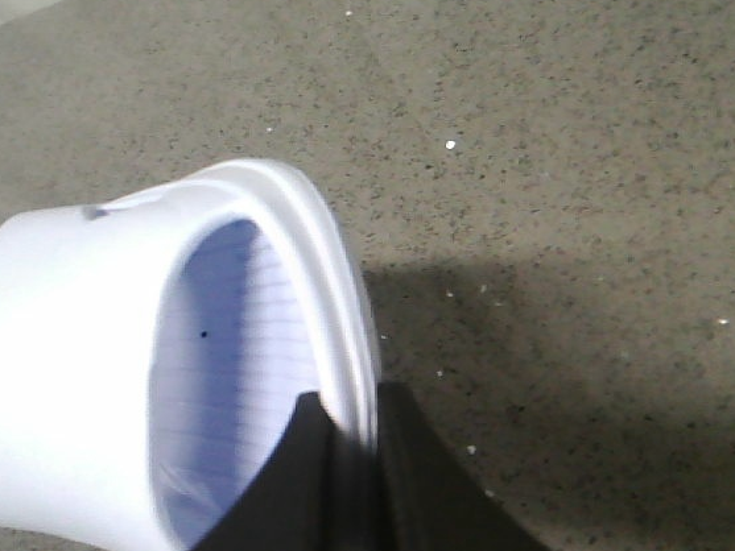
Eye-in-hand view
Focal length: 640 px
how far is the spot at (693, 448) from the spot at (288, 359) in real life
[mm] Digits only.
161
Along the viewing direction, how far away is the spot at (288, 359) in mm? Digits only.
143
What is the depth separation between the spot at (693, 448) and the spot at (215, 156), the farther of the two in mm? Digits only.
200
Give me the range from the camera to the spot at (87, 198). [mm] Digits only.
475
Is the spot at (619, 510) nearer the camera than the spot at (111, 98), or is it the reverse?
spot at (619, 510)
Distance of the spot at (110, 444) from the lens in mm? Digits only.
117
